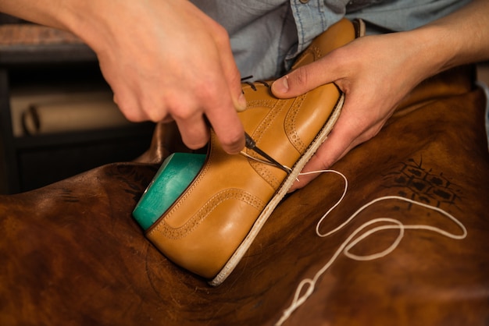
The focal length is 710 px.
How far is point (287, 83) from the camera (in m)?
0.683
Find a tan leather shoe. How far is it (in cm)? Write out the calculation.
Location: (247, 176)
Edges: (181, 265), (355, 31)
Apparent size = √((355 − 181)² + (265 − 31)²) = 292 px
Physical size ≈ 27.0 cm
Depth = focal length × physical size ÷ apparent size = 710 × 27.0 ÷ 292 = 65.7 cm
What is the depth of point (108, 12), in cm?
52.0
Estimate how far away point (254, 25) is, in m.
0.771
